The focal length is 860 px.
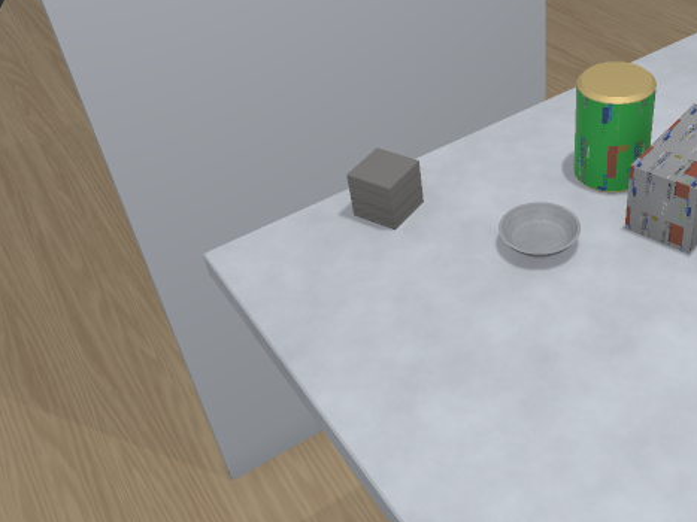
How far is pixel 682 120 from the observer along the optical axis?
0.783 m

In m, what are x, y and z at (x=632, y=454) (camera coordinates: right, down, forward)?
(0.205, 0.140, 0.609)

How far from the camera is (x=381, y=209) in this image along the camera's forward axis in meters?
0.832

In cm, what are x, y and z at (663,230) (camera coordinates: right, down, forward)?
(28.6, -2.8, 75.8)

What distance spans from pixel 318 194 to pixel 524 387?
74.2 centimetres

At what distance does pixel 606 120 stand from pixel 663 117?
0.181 metres

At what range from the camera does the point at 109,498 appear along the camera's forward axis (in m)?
1.638

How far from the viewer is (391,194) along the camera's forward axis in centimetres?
81.1

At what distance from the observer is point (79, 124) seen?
8.797 feet

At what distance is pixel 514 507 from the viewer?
0.593 m

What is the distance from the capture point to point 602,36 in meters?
2.677

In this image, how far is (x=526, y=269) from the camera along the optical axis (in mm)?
770

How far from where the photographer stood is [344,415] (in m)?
0.678

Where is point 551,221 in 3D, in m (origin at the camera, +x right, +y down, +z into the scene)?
(0.193, -0.037, 0.804)
